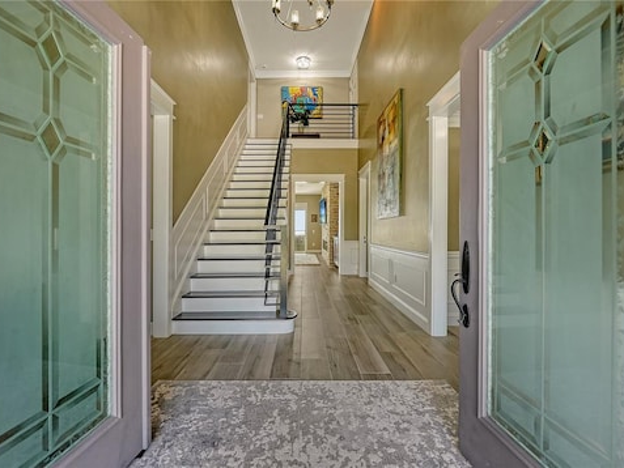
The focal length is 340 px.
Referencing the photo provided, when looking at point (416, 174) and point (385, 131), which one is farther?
point (385, 131)

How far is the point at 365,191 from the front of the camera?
23.9 ft

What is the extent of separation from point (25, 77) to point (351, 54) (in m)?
8.56

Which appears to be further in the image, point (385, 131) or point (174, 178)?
point (385, 131)

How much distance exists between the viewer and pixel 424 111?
11.4 ft

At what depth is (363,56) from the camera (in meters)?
7.41

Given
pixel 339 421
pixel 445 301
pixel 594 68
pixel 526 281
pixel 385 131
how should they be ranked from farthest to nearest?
pixel 385 131
pixel 445 301
pixel 339 421
pixel 526 281
pixel 594 68

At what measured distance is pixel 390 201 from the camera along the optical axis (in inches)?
185

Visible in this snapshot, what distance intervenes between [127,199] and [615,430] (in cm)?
172

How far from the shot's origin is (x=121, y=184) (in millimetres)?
1340

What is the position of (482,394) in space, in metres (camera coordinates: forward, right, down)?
(1.40, 0.68, 0.64)

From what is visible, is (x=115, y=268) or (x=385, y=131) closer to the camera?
(x=115, y=268)

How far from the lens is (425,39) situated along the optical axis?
11.2 feet

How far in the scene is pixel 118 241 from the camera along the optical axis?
1329mm

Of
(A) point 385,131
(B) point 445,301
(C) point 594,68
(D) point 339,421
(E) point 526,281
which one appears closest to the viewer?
(C) point 594,68

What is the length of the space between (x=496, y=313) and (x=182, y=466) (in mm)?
1445

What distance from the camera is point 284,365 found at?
2.52 metres

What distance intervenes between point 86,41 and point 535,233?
1.76 meters

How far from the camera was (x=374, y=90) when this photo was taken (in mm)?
6151

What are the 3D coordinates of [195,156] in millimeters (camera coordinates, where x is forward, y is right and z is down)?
(4221, -1475, -983)

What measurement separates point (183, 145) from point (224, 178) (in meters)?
2.01

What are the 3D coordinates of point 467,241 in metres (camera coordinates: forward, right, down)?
(1.47, 0.65, 0.03)

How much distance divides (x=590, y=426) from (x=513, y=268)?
524 mm
